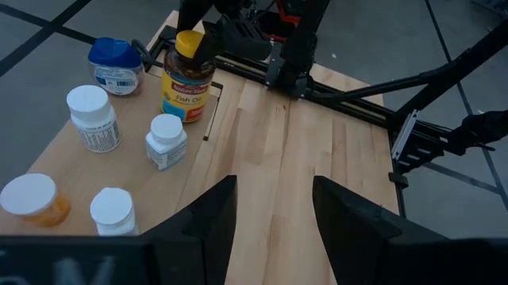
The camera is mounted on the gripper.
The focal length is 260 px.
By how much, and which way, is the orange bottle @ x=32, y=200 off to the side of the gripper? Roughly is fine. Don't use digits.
left by twenty-four centimetres
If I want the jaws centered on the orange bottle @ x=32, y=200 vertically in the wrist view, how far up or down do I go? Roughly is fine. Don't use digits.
down by nine centimetres
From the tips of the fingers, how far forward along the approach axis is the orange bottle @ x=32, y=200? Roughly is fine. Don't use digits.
thirteen centimetres
